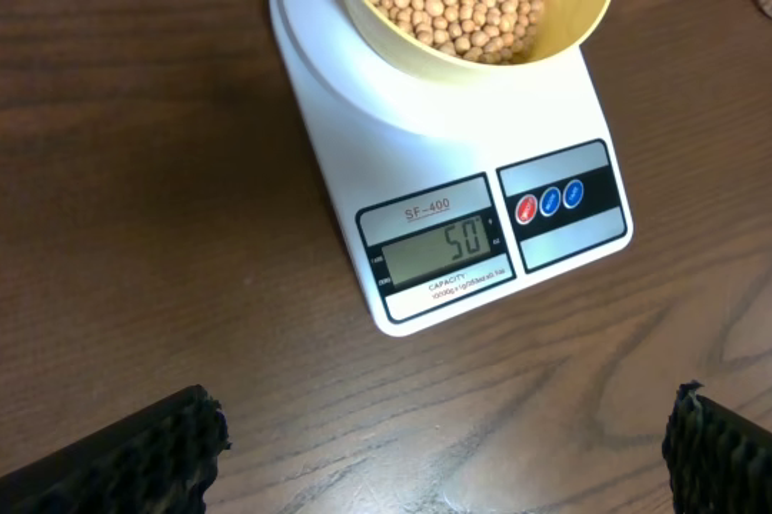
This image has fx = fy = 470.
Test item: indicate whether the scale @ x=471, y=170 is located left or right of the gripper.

right

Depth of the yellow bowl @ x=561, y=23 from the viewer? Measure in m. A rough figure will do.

0.21

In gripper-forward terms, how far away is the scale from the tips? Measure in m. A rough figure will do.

0.15

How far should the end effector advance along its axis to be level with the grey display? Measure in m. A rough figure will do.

0.13

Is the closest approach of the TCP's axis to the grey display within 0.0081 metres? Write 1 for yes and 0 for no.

0

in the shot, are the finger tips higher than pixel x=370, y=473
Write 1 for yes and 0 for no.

1

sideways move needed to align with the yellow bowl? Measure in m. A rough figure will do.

right 0.05

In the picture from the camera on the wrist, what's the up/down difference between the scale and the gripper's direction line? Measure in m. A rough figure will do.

up 0.01

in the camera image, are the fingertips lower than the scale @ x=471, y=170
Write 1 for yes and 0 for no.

1

